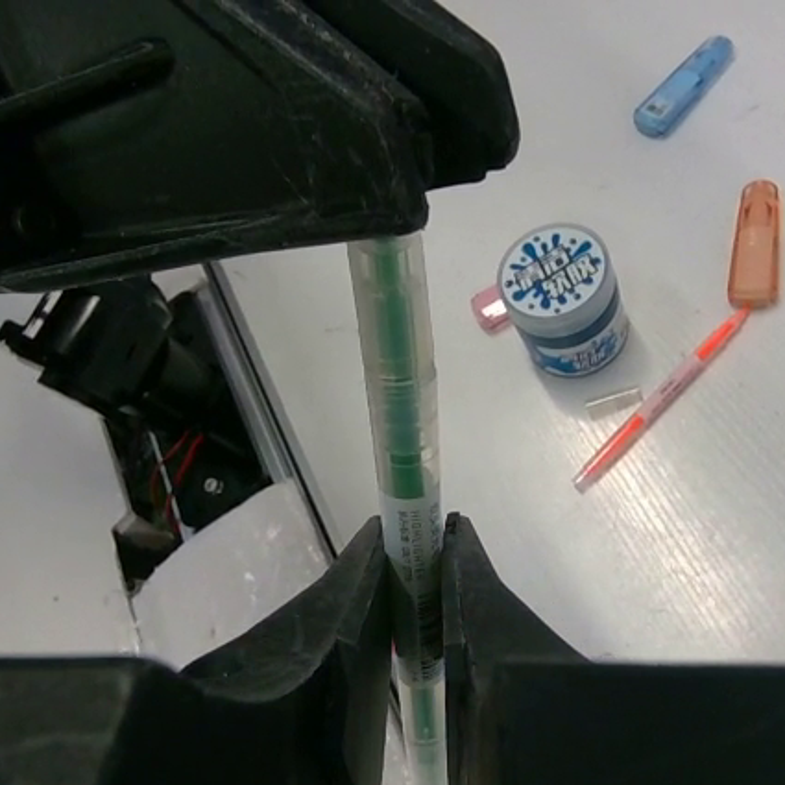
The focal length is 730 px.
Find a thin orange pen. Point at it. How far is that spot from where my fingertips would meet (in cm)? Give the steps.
Where the fingertips would meet: at (419, 531), depth ≈ 14.9 cm
Thin orange pen: at (697, 361), depth ≈ 41.7 cm
Forward = object depth - fingertip depth = 41.7 - 14.9 = 26.8 cm
Right of the fingertips ≈ 14.9 cm
Down from the fingertips ≈ -6.3 cm
Straight-line distance = √(forward² + right² + down²) = √(26.8² + 14.9² + (-6.3)²) = 31.3 cm
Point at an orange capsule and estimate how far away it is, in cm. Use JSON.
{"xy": [754, 277], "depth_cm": 41.6}
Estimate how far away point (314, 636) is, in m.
0.08
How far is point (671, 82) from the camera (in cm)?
48.6
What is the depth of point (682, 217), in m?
0.46
